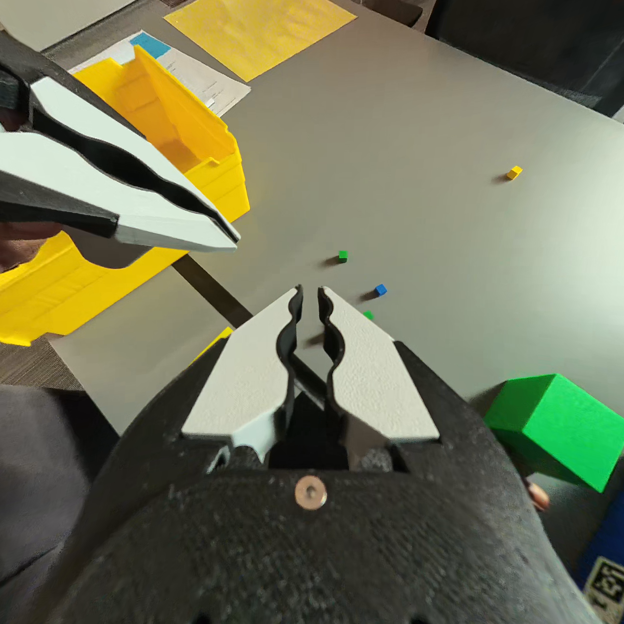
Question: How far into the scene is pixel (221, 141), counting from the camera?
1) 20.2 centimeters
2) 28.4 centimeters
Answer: 2

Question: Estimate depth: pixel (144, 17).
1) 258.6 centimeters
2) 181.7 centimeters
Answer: 2

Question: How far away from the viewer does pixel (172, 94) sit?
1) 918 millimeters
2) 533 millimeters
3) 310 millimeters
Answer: 3

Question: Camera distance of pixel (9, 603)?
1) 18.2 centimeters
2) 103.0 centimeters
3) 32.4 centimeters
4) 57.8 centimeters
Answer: 1

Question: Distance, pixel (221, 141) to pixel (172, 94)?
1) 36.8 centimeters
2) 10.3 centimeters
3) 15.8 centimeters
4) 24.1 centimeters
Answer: 2

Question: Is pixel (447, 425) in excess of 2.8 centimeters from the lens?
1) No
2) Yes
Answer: 2

